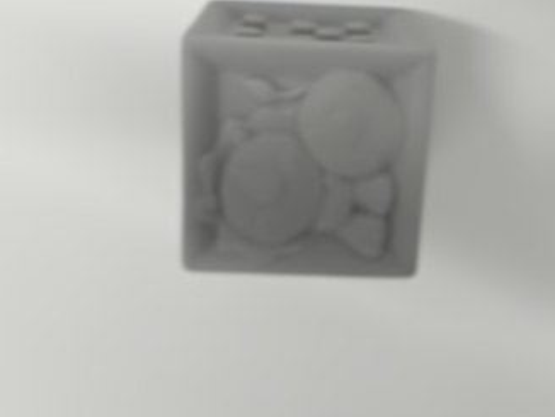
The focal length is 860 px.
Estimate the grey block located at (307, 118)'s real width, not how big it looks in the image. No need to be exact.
Around 2 in
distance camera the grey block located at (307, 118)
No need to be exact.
Around 7 in
